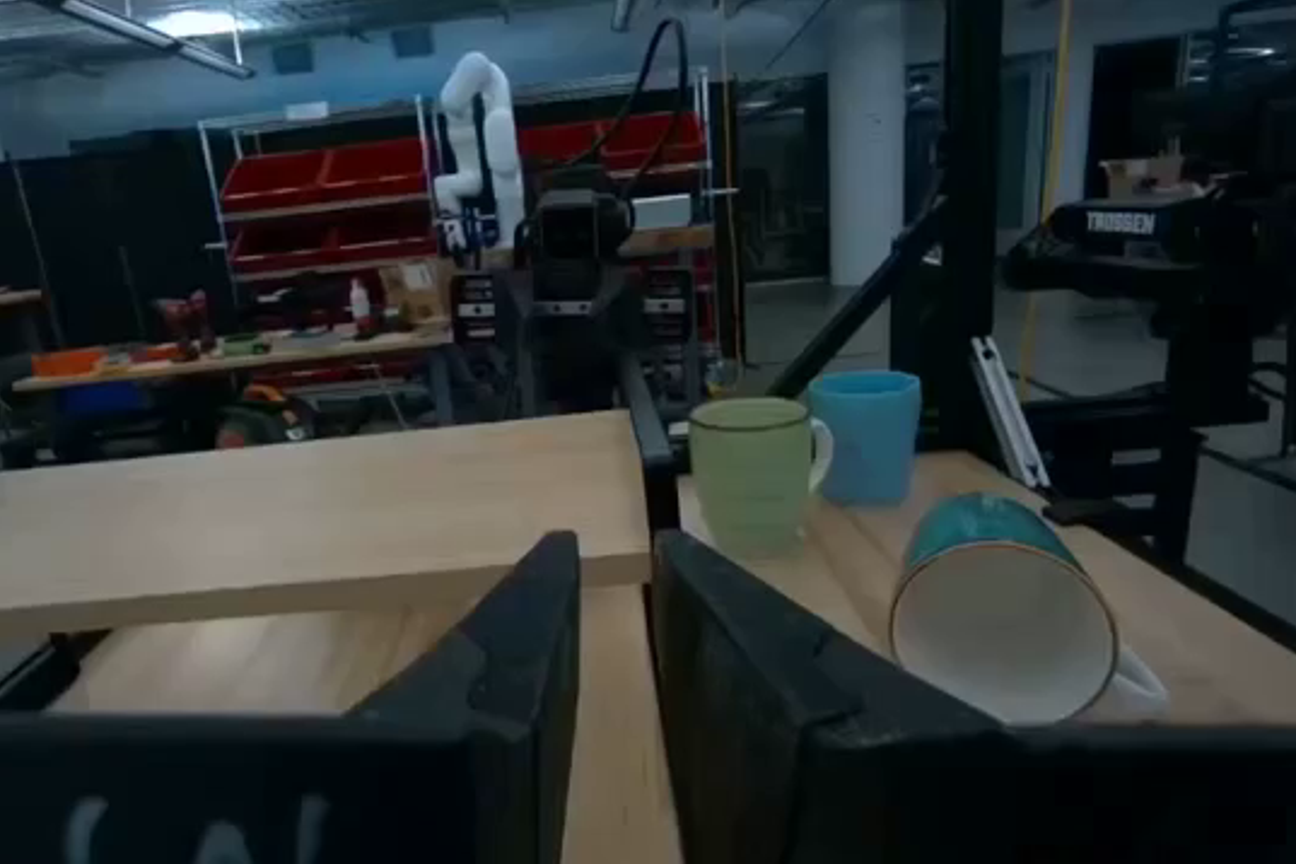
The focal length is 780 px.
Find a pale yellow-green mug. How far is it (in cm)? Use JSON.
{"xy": [759, 438], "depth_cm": 54.3}
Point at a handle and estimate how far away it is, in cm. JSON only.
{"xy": [824, 440], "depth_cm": 60.9}
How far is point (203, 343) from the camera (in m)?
3.358
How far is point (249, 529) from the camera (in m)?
0.333
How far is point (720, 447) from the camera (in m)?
0.554
